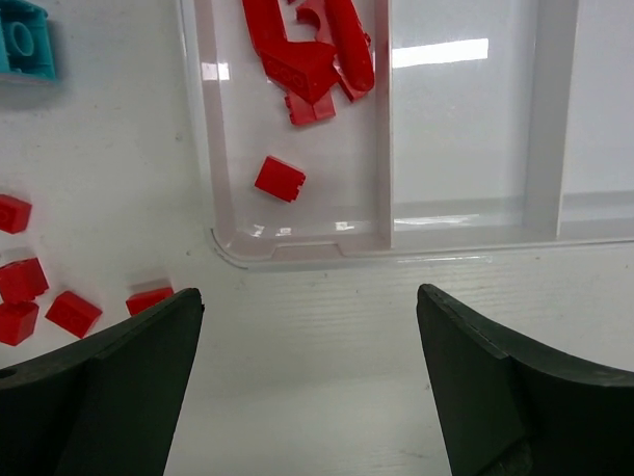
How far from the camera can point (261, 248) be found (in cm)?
20.2

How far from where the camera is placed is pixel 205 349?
25.0 cm

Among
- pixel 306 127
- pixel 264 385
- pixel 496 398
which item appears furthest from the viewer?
pixel 264 385

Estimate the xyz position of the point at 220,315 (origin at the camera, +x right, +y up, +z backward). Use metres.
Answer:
(-0.057, -0.046, -0.244)

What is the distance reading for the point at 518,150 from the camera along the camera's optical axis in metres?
0.21

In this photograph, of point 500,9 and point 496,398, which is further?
point 500,9

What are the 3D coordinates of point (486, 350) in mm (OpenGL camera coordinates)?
(36, -24, -85)

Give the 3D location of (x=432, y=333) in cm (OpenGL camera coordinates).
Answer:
(3.6, -3.0, -12.8)

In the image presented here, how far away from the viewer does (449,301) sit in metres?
0.12

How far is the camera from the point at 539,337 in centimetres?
24.9

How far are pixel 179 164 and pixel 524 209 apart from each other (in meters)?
0.19

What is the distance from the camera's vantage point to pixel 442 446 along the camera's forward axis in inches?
10.65

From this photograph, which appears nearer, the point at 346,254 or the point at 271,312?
the point at 346,254

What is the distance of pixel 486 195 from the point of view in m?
0.22

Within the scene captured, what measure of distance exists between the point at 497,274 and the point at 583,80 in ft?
0.36

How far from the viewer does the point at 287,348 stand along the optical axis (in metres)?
0.25

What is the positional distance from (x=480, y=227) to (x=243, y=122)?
137 mm

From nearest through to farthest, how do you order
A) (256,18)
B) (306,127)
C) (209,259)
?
1. (256,18)
2. (306,127)
3. (209,259)

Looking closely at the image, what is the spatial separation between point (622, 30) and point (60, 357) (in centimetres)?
26.6

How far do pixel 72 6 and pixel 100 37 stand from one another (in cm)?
1.8

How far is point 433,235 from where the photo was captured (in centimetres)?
22.1

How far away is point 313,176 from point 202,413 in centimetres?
16.8

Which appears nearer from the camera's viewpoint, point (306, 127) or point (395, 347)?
point (306, 127)
